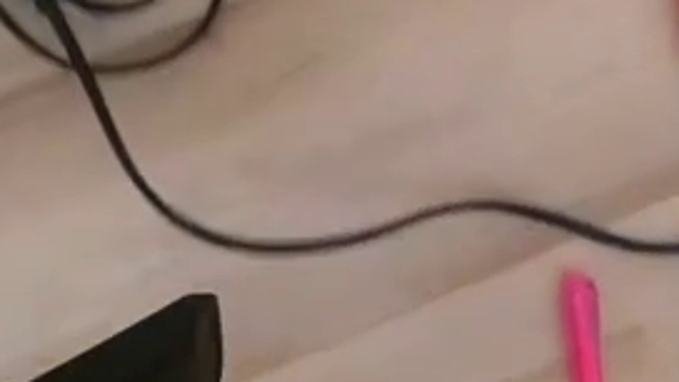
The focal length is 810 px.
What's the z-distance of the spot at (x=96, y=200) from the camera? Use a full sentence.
Seen from the camera, the spot at (x=96, y=200) lies at a depth of 313 mm.
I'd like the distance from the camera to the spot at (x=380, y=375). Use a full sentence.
The spot at (x=380, y=375) lies at roughly 334 mm from the camera.
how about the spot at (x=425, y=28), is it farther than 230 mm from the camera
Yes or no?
yes
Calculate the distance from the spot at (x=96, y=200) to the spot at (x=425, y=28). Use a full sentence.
The direct distance between the spot at (x=96, y=200) and the spot at (x=425, y=28) works out to 141 mm.
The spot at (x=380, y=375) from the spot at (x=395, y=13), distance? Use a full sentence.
Measured in 3D, the distance from the spot at (x=380, y=375) to the spot at (x=395, y=13) is 146 mm.
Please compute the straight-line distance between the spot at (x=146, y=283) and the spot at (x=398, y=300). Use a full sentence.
The Euclidean distance from the spot at (x=146, y=283) to the spot at (x=398, y=300) measures 100 mm.
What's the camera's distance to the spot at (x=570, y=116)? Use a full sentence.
Looking through the camera, the spot at (x=570, y=116) is about 321 mm away.
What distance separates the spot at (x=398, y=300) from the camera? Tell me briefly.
The spot at (x=398, y=300) sits 329 mm from the camera.
